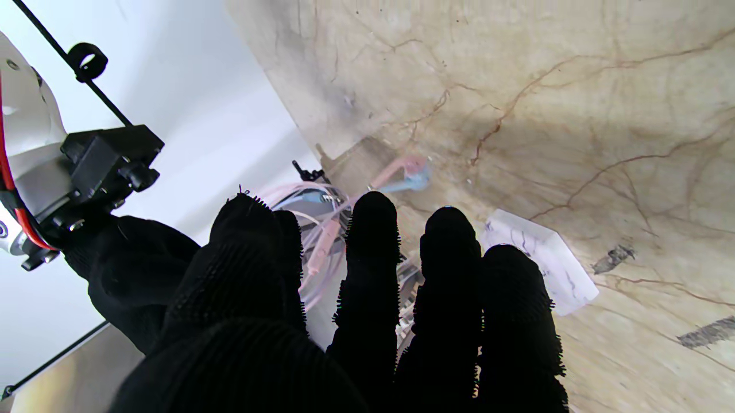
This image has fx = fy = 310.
farther-by point column 277, row 101 vs point column 633, row 38:
1.37 m
farther-by point column 277, row 101 vs point column 478, row 155:
1.24 m
farther-by point column 280, row 111 vs point column 393, row 46:
1.27 m
point column 213, row 76 distance from viewpoint:
1.33 m
